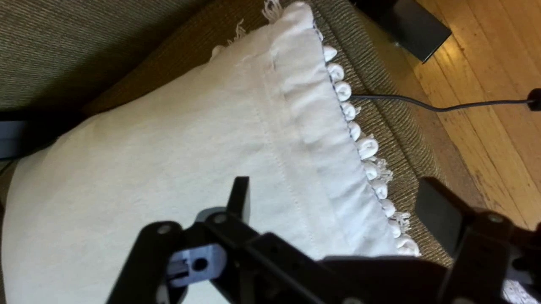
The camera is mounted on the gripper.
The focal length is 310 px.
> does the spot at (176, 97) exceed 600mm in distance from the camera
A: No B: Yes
A
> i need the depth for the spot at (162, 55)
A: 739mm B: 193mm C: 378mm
C
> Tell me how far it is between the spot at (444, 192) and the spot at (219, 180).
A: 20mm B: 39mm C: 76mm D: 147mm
D
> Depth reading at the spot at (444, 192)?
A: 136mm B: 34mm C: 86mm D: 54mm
A
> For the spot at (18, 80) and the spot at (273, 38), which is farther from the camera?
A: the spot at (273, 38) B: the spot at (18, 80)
B
